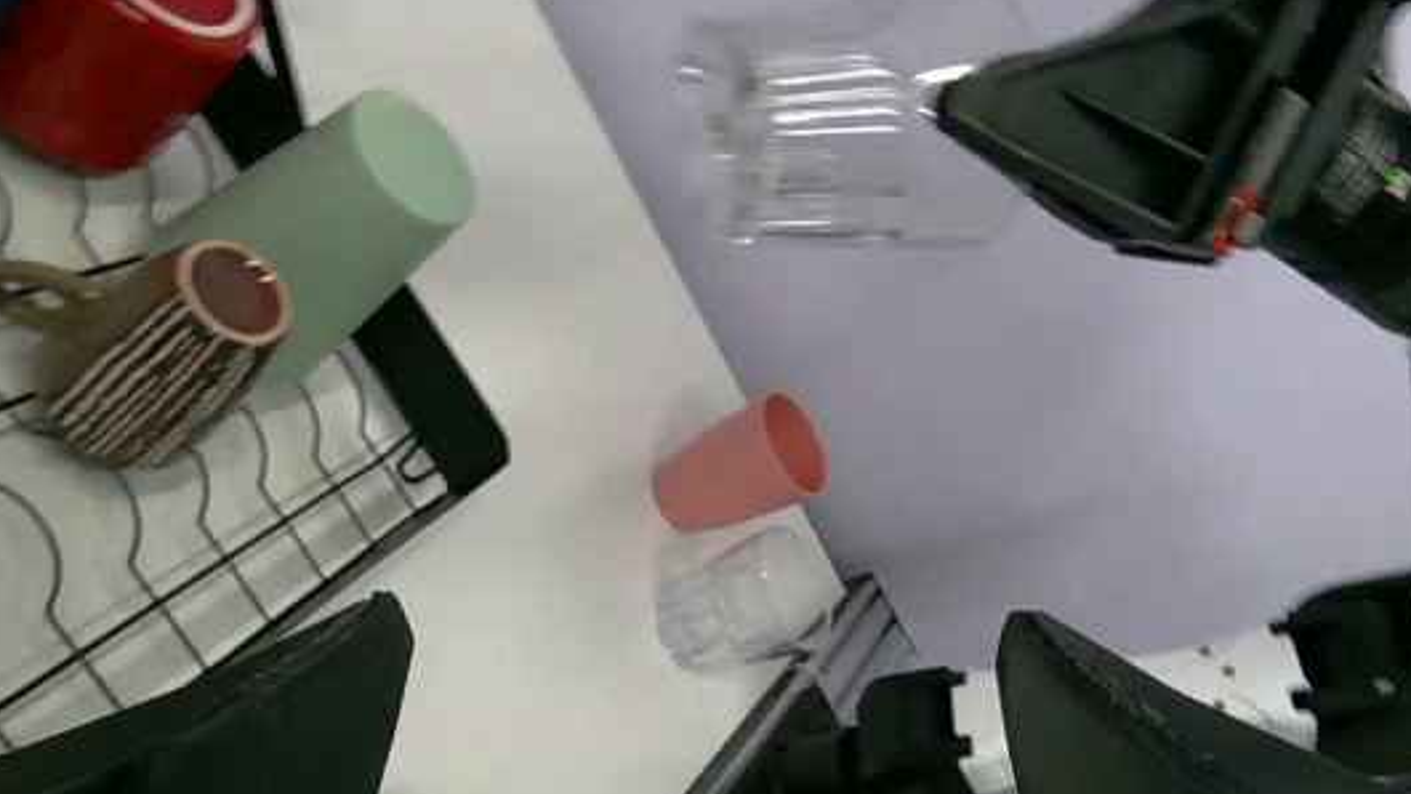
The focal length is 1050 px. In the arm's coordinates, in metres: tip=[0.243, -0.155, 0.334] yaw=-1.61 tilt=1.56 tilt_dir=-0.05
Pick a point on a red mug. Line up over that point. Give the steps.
Red mug: pixel (121, 19)
Where the gripper would land: below the picture
Error right in the picture ≈ -0.098 m
Error up in the picture ≈ 0.298 m
Picture right, in the arm's axes = (cos(yaw), sin(yaw)) = (cos(-1.61), sin(-1.61)) = (-0.039, -0.999)
Picture up, in the arm's axes = (-sin(yaw), cos(yaw)) = (0.999, -0.039)
Move = error right * picture right + error up * picture up = -0.098 * (-0.039, -0.999) + 0.298 * (0.999, -0.039) = (0.302, 0.086) m
Goal = tip + move = (0.243, -0.155) + (0.302, 0.086) = (0.545, -0.069) m
Distance to move = sqrt(0.302^2 + 0.086^2) = 0.314 m
Lined up before the move (within 0.02 m)? 0.314 >= 0.02, so no
